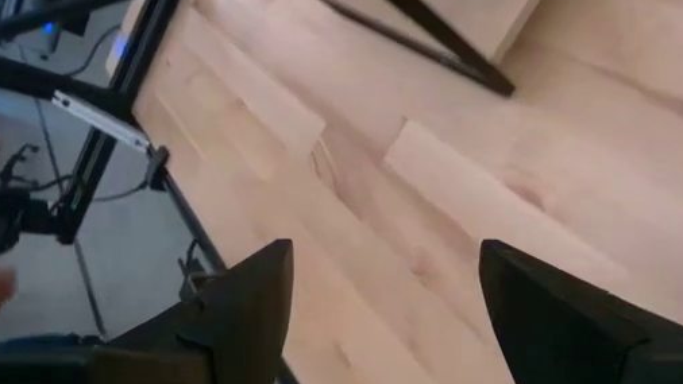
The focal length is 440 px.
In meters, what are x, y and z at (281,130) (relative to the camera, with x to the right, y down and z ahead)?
(-0.063, -0.065, 0.457)

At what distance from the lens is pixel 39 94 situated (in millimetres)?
660

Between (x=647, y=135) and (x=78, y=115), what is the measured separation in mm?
726

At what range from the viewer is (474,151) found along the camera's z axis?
31.1cm

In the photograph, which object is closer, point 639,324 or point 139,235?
point 639,324

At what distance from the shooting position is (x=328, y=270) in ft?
1.26

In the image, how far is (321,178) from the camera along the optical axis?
0.41 m

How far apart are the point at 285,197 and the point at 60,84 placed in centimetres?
47.8

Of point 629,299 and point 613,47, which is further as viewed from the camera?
point 613,47

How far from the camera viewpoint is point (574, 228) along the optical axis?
0.26 metres

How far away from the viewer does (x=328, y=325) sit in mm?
376

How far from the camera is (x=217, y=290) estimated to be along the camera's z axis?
7.7 centimetres

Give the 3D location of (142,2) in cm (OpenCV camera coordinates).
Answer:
(-33.0, -31.5, 71.8)

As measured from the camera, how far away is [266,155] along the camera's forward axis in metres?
0.47

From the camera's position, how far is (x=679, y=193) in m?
0.23

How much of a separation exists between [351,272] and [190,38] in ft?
1.48

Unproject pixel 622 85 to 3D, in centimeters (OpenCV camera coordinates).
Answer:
(16.8, -6.3, 25.3)

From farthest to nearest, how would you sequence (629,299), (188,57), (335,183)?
(188,57) > (335,183) > (629,299)

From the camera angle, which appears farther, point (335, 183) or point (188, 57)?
point (188, 57)

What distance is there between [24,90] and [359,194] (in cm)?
57.9

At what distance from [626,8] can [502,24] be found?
76 millimetres

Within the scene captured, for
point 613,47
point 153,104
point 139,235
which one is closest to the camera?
point 613,47

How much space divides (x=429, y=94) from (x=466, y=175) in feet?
0.24
